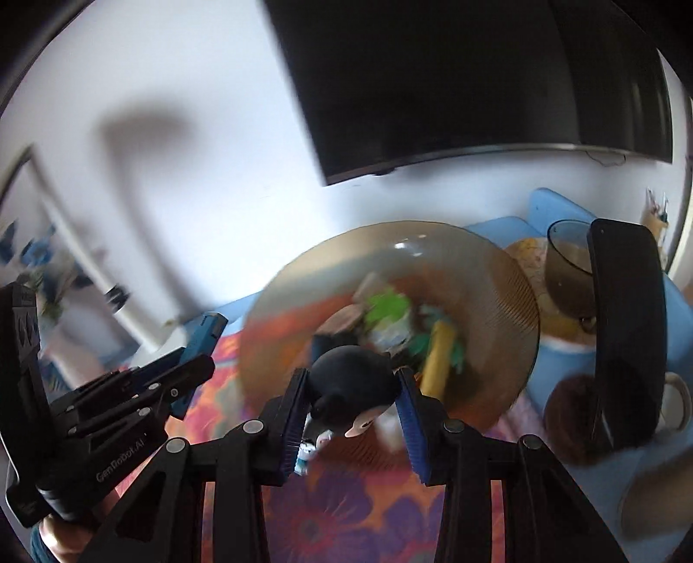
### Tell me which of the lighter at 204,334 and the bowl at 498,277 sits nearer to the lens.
The lighter

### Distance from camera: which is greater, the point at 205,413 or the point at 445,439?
The point at 205,413

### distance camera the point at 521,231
Approx. 361 millimetres

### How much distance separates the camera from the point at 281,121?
Approx. 264 millimetres

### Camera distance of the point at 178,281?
Approx. 385 millimetres

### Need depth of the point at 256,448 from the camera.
Approx. 68 millimetres

